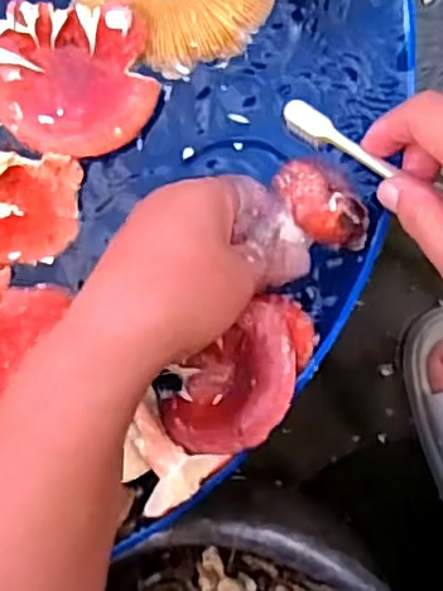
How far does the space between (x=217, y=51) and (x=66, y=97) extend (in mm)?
82

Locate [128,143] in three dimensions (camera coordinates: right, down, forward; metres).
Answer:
(-0.049, -0.079, 0.386)

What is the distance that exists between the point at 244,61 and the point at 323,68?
0.04m

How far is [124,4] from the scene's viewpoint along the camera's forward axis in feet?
1.20

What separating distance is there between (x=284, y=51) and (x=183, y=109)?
0.06 meters

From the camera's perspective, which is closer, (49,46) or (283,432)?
(49,46)

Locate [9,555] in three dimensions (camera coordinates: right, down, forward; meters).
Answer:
(-0.073, 0.087, 0.273)

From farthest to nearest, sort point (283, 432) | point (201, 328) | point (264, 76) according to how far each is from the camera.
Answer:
point (283, 432) > point (264, 76) > point (201, 328)

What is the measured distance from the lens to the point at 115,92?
0.38 meters

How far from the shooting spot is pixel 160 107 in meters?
0.38

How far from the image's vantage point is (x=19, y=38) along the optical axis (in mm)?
375

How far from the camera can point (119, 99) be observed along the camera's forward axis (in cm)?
37.7

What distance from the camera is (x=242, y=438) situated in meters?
0.39

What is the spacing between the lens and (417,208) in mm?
330

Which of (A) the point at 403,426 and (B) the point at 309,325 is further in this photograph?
(A) the point at 403,426

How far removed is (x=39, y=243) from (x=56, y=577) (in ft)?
0.59

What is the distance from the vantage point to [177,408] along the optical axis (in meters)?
0.40

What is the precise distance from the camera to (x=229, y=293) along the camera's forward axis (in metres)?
0.34

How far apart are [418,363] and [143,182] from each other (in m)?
0.27

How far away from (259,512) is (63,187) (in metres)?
0.27

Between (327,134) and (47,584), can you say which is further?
(327,134)

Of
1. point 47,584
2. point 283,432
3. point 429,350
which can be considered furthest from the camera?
point 283,432

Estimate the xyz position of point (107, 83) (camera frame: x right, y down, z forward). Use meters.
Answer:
(-0.058, -0.108, 0.376)
